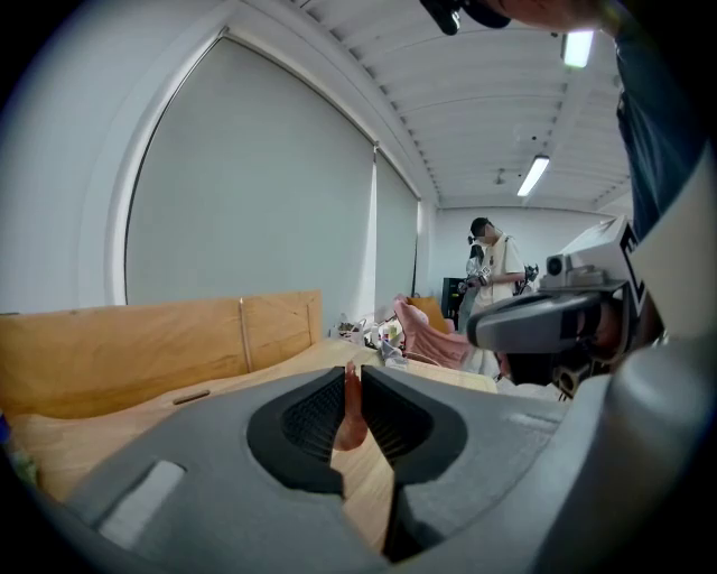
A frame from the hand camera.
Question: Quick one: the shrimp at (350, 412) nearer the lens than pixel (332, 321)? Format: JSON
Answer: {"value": true}

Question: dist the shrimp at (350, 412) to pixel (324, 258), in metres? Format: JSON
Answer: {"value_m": 1.200}

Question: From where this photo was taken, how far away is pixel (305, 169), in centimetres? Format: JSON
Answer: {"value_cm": 100.1}

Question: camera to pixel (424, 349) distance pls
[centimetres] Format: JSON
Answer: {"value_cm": 136.5}

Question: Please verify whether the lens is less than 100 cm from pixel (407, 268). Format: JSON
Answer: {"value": false}

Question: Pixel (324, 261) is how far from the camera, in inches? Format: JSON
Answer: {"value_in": 49.1}

